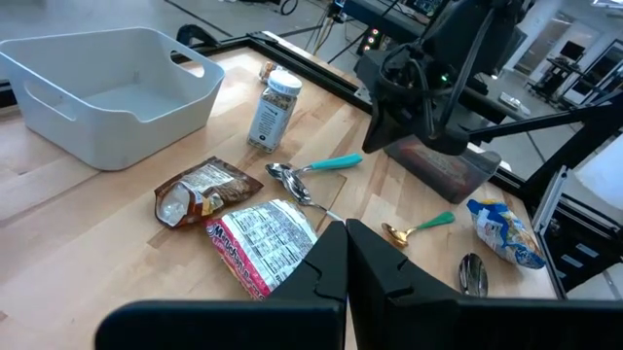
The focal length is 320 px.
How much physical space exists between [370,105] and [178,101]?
415 mm

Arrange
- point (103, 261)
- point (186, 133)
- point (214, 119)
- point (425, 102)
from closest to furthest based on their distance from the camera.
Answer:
point (103, 261), point (425, 102), point (186, 133), point (214, 119)

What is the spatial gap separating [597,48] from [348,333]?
197.95 inches

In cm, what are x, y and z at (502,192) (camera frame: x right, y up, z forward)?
(41.4, -3.1, 68.8)

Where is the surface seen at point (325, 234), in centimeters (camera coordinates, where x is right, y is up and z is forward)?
(0.3, -1.7, 9.2)

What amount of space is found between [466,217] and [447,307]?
56.4 centimetres

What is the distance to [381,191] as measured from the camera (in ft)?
1.643

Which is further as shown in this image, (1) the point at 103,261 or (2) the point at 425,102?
(2) the point at 425,102

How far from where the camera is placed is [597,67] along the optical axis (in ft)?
12.289

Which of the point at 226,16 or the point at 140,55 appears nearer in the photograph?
the point at 140,55

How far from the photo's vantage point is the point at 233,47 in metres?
0.690

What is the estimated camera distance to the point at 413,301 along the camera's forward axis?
55 mm

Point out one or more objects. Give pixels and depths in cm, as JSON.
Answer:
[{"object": "small bottle", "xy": [274, 110], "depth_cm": 42.0}, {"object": "white bin", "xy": [118, 87], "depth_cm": 43.2}, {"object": "red-and-white packet", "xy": [263, 242], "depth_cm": 27.5}, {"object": "brown packet", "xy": [203, 190], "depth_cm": 33.7}]

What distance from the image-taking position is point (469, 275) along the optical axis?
397 millimetres

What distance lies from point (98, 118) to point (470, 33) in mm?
344

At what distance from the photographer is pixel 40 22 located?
2042mm

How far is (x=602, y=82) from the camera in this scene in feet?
12.261

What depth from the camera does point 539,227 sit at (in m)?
0.611
